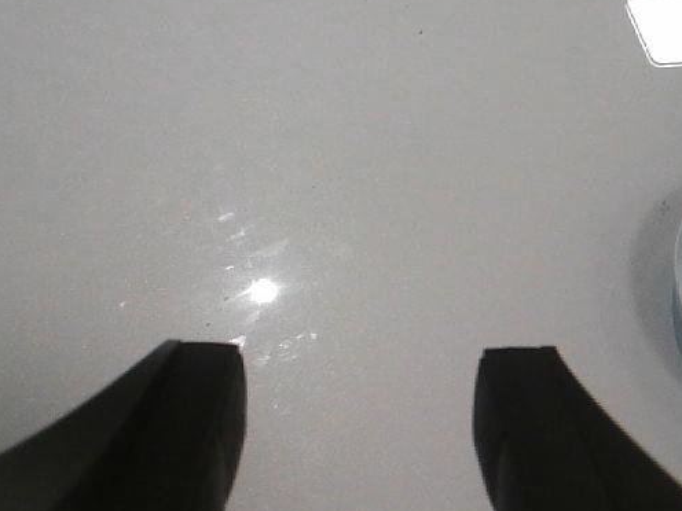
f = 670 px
Could you work out the distance between pixel (633, 328) and pixel (523, 324)? Use centimeters. Number only.
Answer:
6.1
Which has more distance from the camera: pixel (7, 3) or pixel (523, 324)?
Answer:
pixel (7, 3)
Measure the straight-line distance from pixel (7, 3) to pixel (215, 190). Use centimeters. Number only.
Answer:
24.2
Need to know if pixel (103, 327) is further from the camera than pixel (491, 157). (yes/no)
Answer:
No
What's the depth of pixel (633, 328) in this frame? Use centimeters. Number only.
Answer:
37.2
How far is pixel (594, 230) to pixel (103, 327)? Use centimeters. Number only.
Answer:
29.0
For this image, is pixel (215, 190) less than 30 cm away from the camera? (yes/no)
Answer:
No
